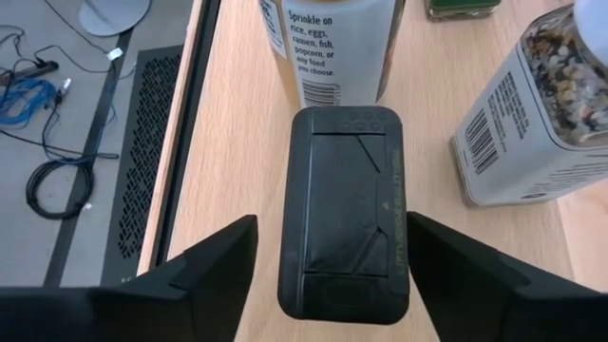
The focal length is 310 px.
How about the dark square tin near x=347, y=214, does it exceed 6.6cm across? nope
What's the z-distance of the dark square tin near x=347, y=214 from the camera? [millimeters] Close to 75mm.
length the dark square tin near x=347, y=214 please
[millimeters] I'd guess 55mm.
